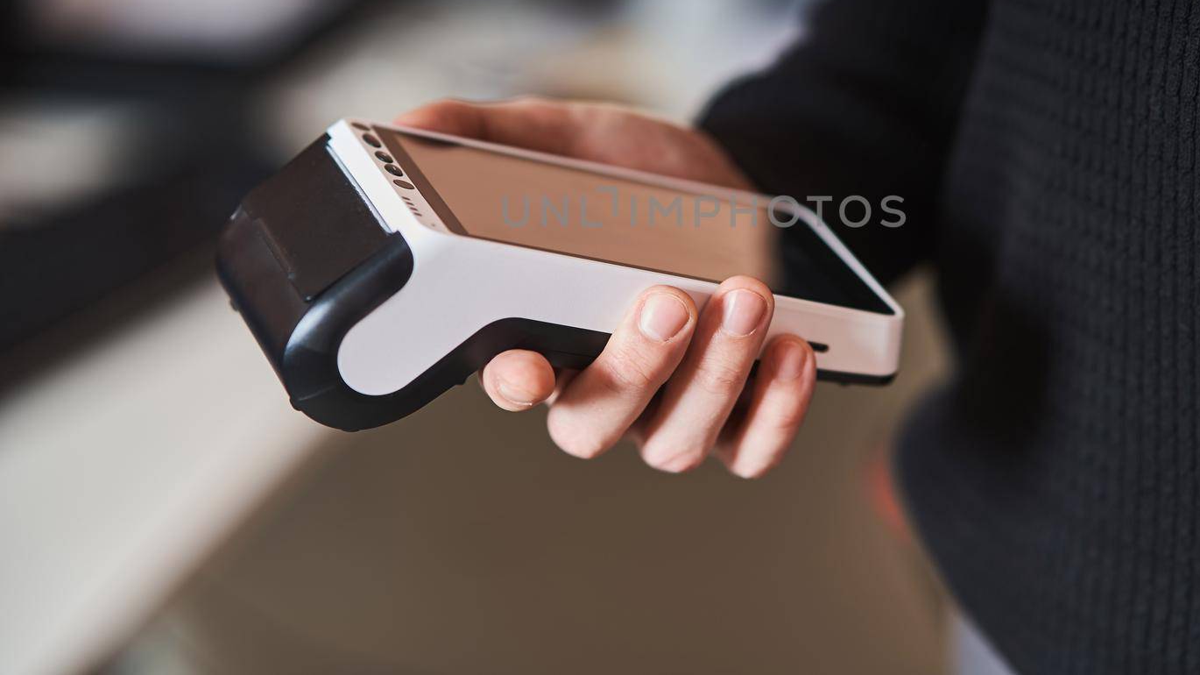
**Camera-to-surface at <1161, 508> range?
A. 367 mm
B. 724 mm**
A. 367 mm

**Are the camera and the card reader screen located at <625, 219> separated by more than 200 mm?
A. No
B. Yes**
B. Yes

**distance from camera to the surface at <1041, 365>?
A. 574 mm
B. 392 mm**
B. 392 mm

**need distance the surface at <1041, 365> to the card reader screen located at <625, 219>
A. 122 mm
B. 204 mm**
A. 122 mm

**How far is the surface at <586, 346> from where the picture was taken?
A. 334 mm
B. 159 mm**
A. 334 mm

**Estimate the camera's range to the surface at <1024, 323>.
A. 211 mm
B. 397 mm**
B. 397 mm

